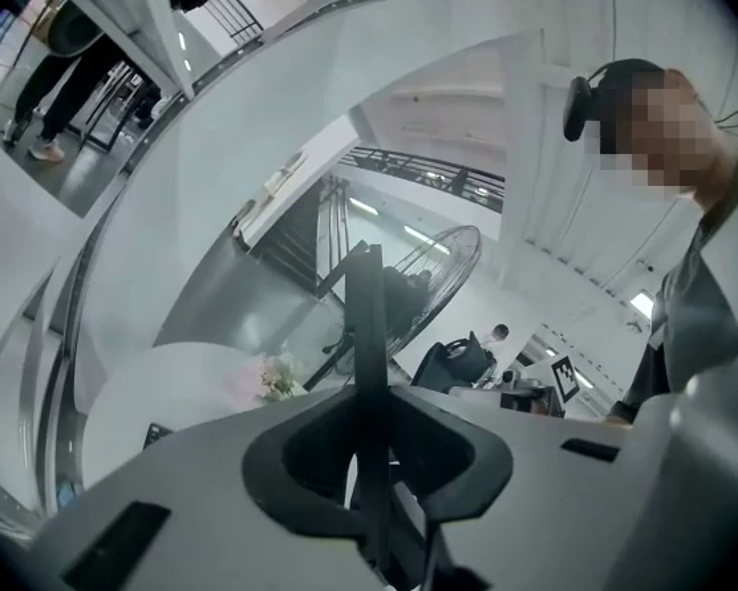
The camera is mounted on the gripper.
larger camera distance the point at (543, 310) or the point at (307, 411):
The point at (543, 310).
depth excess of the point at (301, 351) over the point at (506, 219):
0.98 m.
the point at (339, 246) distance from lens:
3.70 m.
